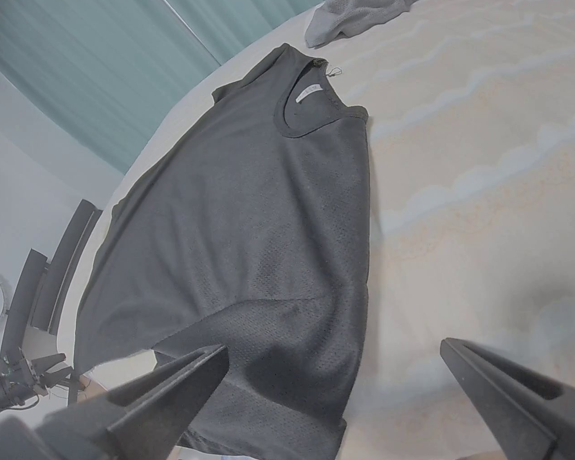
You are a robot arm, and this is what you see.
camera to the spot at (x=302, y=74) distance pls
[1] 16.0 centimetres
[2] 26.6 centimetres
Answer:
[2] 26.6 centimetres
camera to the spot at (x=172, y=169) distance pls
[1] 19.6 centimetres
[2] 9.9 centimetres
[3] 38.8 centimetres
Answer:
[3] 38.8 centimetres
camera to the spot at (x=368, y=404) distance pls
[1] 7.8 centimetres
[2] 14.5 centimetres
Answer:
[1] 7.8 centimetres
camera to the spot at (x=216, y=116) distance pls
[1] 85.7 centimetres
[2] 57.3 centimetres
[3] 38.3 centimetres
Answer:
[3] 38.3 centimetres
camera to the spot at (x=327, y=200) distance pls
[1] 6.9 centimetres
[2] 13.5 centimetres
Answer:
[2] 13.5 centimetres
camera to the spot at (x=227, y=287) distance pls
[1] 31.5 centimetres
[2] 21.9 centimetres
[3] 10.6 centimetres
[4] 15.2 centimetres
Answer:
[4] 15.2 centimetres
